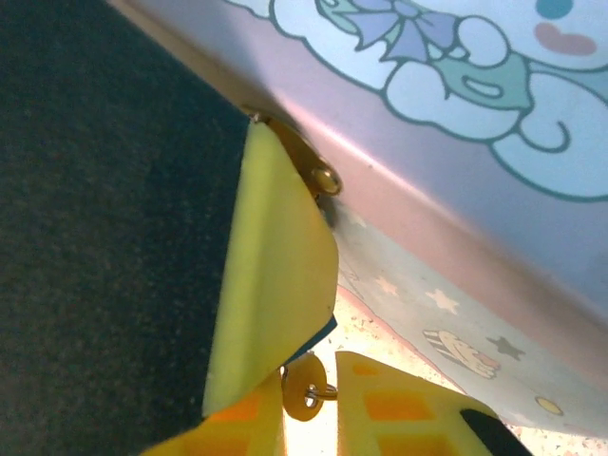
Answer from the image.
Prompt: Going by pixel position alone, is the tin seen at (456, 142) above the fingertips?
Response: Yes.

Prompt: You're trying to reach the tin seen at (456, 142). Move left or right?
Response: Right.

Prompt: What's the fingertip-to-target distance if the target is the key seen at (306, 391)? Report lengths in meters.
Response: 0.007 meters.

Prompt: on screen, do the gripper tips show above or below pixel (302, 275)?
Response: Below.

